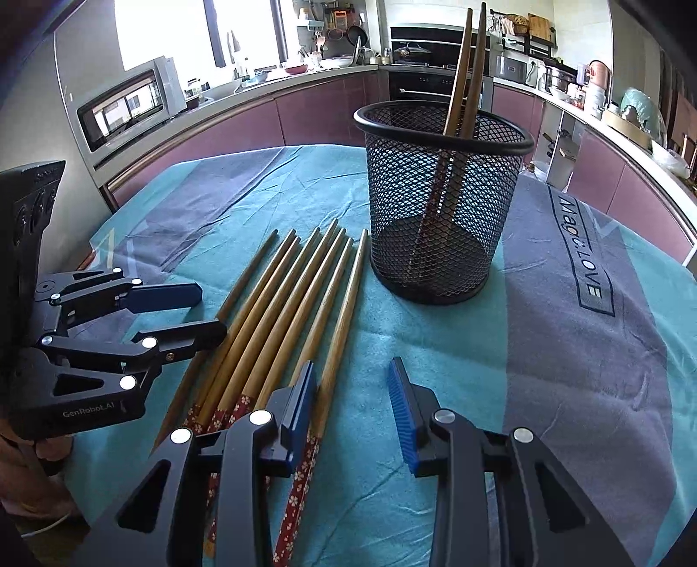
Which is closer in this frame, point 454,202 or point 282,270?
point 454,202

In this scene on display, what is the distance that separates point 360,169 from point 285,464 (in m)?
0.270

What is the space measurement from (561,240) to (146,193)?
0.565m

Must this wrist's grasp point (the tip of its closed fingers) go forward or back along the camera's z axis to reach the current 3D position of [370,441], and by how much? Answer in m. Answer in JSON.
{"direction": "back", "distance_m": 0.023}

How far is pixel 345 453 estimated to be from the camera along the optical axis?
0.104m

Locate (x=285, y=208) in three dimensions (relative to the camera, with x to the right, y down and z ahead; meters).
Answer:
(-0.059, -0.084, 0.226)

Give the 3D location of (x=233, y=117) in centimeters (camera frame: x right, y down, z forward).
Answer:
(-37.6, -59.4, 64.9)

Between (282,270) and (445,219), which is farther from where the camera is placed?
(282,270)

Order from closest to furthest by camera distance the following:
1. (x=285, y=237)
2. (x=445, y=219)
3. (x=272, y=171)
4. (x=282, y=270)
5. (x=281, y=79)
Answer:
(x=445, y=219), (x=282, y=270), (x=285, y=237), (x=272, y=171), (x=281, y=79)

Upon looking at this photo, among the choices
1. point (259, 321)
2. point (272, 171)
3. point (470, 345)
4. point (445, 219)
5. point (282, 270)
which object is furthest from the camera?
point (272, 171)

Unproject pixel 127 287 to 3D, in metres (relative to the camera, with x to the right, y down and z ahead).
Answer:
(-0.147, -0.010, 0.131)

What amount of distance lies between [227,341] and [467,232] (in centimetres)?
14.0

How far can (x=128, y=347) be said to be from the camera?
3.43 inches

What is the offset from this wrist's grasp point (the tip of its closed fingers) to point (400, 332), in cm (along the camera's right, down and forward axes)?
(2.5, -2.0, 1.1)

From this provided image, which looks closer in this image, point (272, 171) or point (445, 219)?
point (445, 219)

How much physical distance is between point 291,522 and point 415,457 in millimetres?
67

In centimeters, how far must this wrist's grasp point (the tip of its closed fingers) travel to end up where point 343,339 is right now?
2.0

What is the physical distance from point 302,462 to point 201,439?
0.047 m

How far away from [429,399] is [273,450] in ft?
0.183

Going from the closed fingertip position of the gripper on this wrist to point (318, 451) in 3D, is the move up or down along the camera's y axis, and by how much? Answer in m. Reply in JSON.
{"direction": "down", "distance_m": 0.030}

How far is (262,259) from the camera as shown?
18.7 centimetres

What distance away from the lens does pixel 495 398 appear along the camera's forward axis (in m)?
0.110

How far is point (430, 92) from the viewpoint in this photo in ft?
4.997

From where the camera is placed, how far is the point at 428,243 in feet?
0.399

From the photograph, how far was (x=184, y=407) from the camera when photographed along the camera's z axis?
0.392ft

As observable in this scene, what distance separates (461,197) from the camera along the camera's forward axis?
98 mm

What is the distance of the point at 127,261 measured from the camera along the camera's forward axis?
214 millimetres
